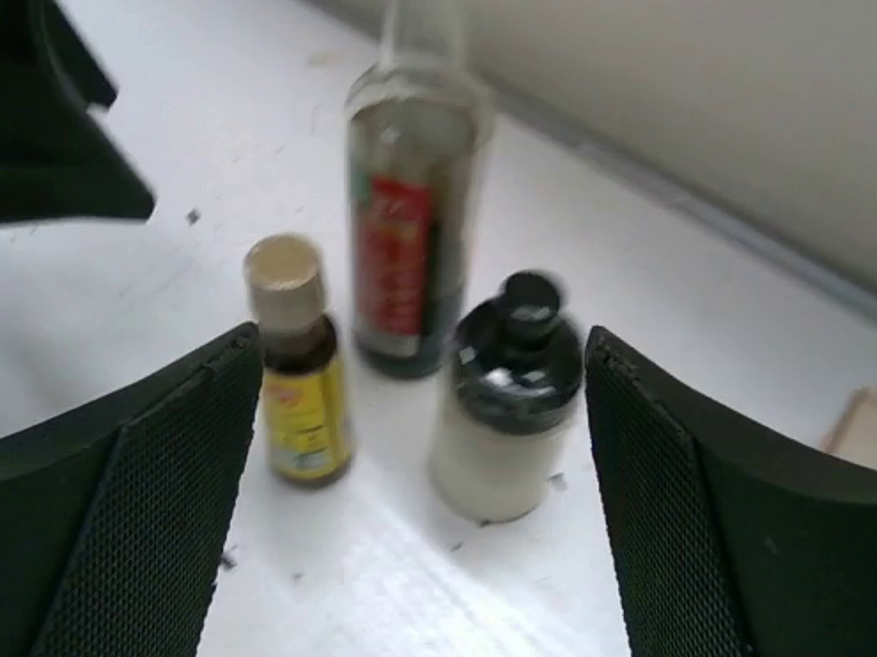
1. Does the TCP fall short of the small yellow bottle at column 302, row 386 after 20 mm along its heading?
Yep
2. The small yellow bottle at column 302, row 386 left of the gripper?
Yep
